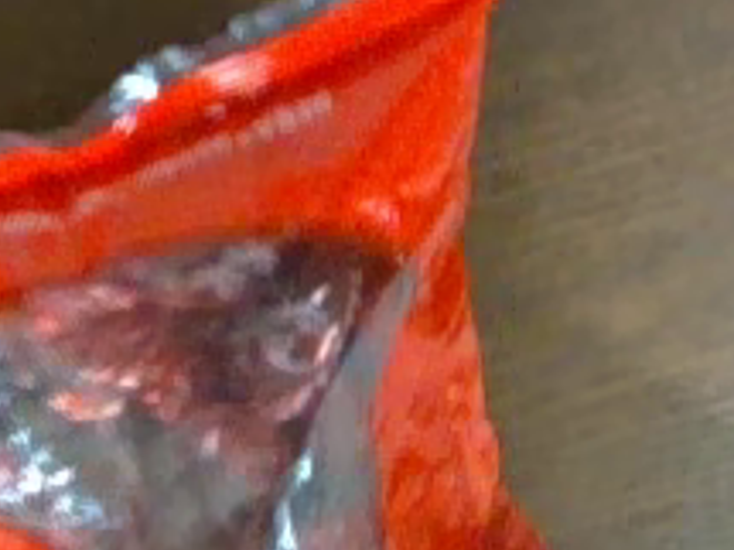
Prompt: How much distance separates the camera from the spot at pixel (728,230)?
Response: The distance between the lens and the spot at pixel (728,230) is 16.5 cm.

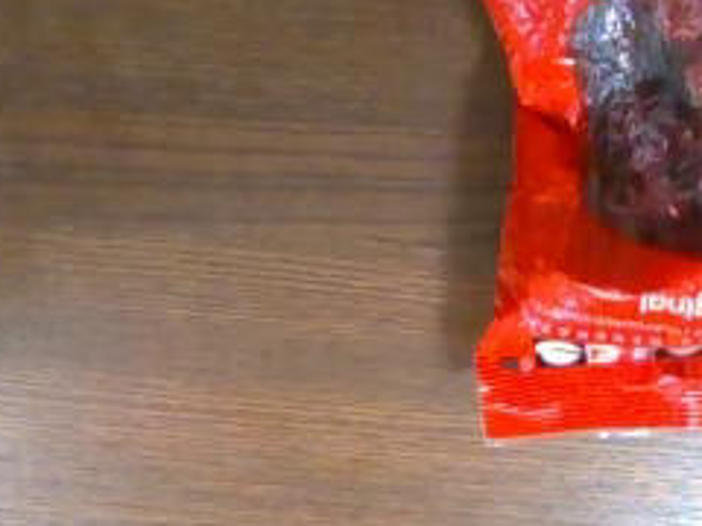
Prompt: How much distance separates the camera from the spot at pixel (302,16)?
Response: The distance between the lens and the spot at pixel (302,16) is 26.9 cm.

